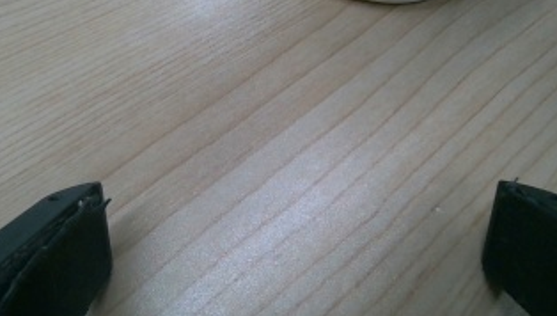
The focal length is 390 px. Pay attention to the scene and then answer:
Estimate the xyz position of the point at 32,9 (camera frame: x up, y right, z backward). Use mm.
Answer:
(54, -89, -136)

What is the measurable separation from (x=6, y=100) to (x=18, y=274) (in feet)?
0.285

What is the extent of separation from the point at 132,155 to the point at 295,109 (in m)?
0.053

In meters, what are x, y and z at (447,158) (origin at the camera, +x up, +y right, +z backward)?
(0.000, 0.051, -0.121)

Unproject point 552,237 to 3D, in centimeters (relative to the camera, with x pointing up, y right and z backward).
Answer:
(-1.5, 5.2, -7.5)

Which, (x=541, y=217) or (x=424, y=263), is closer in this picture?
(x=541, y=217)

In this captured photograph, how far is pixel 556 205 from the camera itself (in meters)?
0.077

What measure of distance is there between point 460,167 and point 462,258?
2.8 centimetres

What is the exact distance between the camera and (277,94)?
0.416 ft

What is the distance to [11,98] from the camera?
11.8 cm

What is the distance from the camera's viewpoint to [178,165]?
11.2 cm

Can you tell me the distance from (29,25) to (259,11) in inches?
3.23

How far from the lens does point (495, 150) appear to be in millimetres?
123

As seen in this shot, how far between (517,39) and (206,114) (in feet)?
0.373

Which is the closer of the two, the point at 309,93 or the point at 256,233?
the point at 256,233

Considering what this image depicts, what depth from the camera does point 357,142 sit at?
0.121 metres

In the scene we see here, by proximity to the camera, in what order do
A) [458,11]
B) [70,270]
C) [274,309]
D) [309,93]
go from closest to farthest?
[70,270] → [274,309] → [309,93] → [458,11]

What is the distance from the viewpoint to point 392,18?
0.146 metres

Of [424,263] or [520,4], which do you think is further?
[520,4]

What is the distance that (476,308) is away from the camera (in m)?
0.101

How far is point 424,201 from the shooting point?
0.372 feet

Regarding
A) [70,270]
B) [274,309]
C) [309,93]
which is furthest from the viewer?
[309,93]
